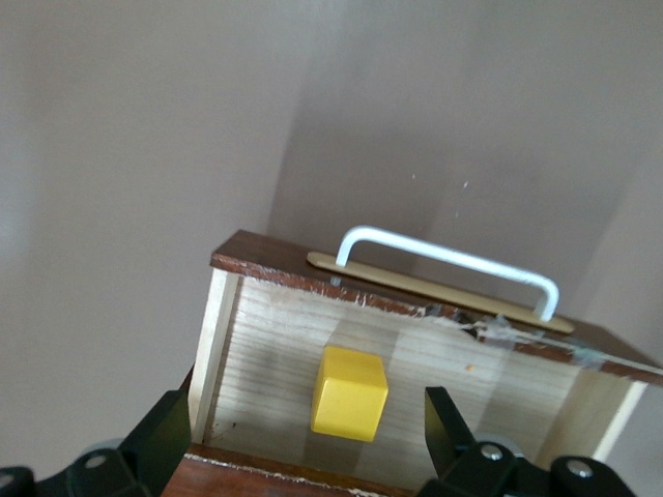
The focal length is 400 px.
State the lateral offset of the white handle with respect to the gripper tips. Measure in millimetres.
30 mm to the right
Check the distance from my fingertips to the yellow block. Measure in millimetres.
about 139 mm
Determine the axial distance between the fingertips and the white handle. Measure in millimetres.
about 127 mm
